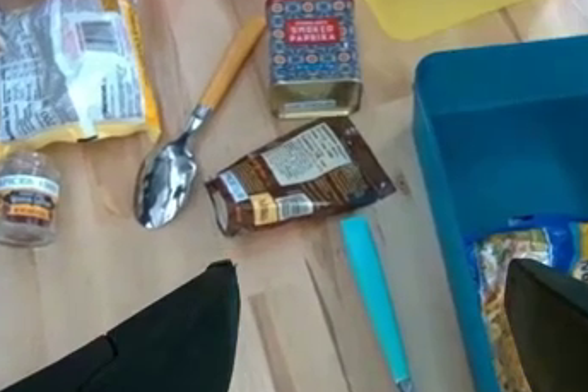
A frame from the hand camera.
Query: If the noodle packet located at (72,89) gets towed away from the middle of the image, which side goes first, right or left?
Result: Left
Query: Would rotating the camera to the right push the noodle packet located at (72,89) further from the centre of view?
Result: Yes
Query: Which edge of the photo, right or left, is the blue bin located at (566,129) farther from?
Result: Left
